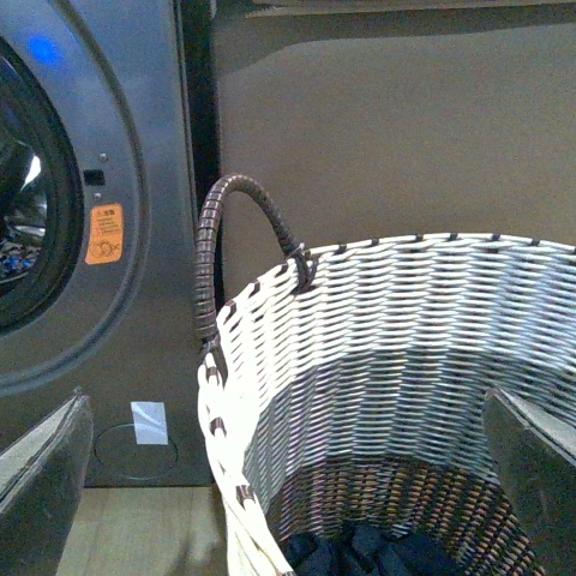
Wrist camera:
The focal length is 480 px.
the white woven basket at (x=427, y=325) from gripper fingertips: 16.0 in
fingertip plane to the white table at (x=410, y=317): not in view
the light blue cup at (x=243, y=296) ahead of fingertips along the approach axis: not found
